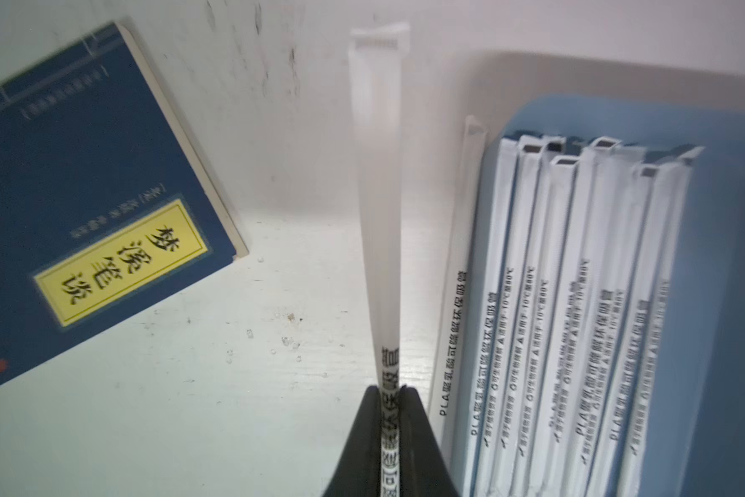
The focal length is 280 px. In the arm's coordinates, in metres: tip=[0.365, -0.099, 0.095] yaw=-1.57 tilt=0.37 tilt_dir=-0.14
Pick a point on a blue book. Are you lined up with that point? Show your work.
Blue book: at (117, 225)
Where the gripper would land: (398, 400)
Offset right in the image ~ -0.151 m
Offset up in the image ~ 0.052 m
Image right, in the arm's axes = (cos(yaw), sin(yaw)) = (cos(-1.57), sin(-1.57)) = (0.001, -1.000)
Image up, in the arm's axes = (-sin(yaw), cos(yaw)) = (1.000, 0.001)
Move = offset right * image right + offset up * image up = -0.151 * (0.001, -1.000) + 0.052 * (1.000, 0.001) = (0.052, 0.151) m
New position = tip + move = (0.365, -0.099) + (0.052, 0.151) = (0.417, 0.052) m
Length of the move = sqrt(0.052**2 + 0.151**2) = 0.160 m
Lined up (within 0.02 m)? 0.160 >= 0.02, so no
